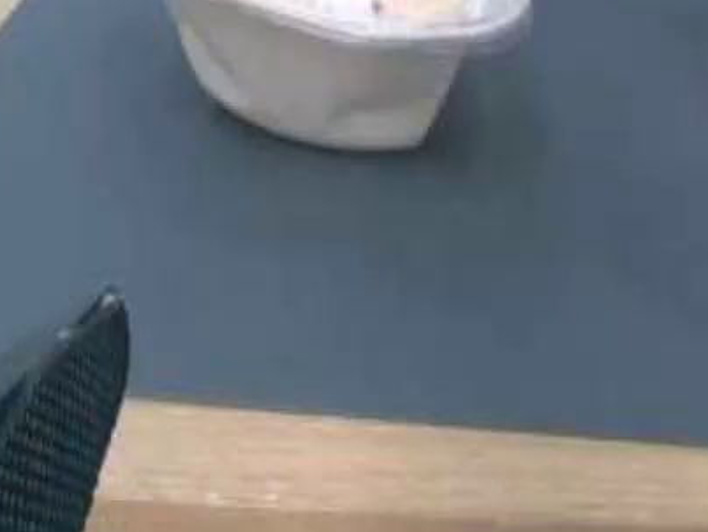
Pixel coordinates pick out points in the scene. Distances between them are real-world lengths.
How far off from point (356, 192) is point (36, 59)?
19.6 cm

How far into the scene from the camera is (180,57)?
0.475m

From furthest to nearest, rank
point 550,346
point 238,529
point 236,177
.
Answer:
point 236,177
point 550,346
point 238,529

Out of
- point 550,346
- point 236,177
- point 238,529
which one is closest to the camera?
point 238,529

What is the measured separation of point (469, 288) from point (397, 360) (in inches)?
1.82

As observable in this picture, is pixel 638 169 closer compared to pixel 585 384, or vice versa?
pixel 585 384

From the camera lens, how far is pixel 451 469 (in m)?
0.278

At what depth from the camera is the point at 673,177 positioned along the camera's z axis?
1.349 ft

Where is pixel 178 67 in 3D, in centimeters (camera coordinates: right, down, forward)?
(-9.2, -7.9, 46.5)

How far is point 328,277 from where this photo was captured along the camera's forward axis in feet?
1.132

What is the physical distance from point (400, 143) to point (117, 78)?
0.157m

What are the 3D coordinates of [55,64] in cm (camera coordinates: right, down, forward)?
(-15.6, -8.0, 46.1)

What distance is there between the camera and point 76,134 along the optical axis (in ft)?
1.353

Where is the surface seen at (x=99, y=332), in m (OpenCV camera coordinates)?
(-0.032, 0.006, 0.111)

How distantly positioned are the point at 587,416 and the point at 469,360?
4.5 centimetres

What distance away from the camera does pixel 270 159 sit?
40.5 centimetres

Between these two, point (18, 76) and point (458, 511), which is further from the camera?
point (18, 76)

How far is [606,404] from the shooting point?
11.86 inches

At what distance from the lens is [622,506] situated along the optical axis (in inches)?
10.63

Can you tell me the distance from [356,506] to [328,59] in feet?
0.507

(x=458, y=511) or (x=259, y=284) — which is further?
(x=259, y=284)

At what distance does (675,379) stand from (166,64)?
0.291 metres

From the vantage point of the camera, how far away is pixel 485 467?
280mm
